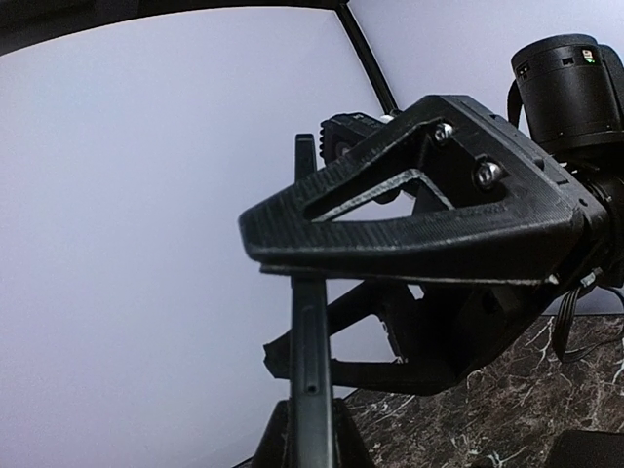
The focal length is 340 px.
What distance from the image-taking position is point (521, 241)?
0.069 meters

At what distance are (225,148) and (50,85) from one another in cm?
39.2

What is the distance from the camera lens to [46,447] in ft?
1.280

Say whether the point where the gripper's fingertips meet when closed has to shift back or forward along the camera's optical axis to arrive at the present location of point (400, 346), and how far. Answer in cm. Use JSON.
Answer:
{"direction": "forward", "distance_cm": 3.5}

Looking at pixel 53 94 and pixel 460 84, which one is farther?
pixel 460 84

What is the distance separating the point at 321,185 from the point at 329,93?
76.9 cm

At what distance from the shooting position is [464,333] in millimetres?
119

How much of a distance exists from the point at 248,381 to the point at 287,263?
0.590 meters

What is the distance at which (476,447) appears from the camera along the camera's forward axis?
14.48 inches

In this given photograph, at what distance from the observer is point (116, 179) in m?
0.531

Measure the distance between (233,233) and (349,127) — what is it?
1.617 ft

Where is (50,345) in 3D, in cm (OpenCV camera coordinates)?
(-43.3, 18.8, 43.6)

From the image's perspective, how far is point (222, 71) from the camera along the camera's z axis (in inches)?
25.62

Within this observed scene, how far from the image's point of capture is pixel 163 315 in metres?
0.542

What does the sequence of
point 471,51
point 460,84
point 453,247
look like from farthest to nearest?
point 460,84 > point 471,51 > point 453,247

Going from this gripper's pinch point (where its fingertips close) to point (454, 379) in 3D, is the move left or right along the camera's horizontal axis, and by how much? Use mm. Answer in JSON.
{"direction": "right", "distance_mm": 60}

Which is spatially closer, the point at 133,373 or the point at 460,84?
the point at 133,373

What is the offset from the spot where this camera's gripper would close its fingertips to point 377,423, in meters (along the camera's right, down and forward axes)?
(0.129, 0.281, 0.432)

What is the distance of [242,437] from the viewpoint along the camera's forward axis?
56.6cm

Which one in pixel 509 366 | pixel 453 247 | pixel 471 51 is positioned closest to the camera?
pixel 453 247

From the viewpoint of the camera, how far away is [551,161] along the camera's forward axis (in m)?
0.089

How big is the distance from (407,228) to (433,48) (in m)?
0.812

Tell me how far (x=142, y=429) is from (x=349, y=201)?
0.611 m

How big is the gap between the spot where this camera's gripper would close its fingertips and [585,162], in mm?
162

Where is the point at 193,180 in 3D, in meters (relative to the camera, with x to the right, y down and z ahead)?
(-0.207, -0.102, 0.600)

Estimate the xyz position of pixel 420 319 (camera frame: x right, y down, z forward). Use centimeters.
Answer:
(5.0, 3.6, 13.4)

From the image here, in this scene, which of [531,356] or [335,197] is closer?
[335,197]
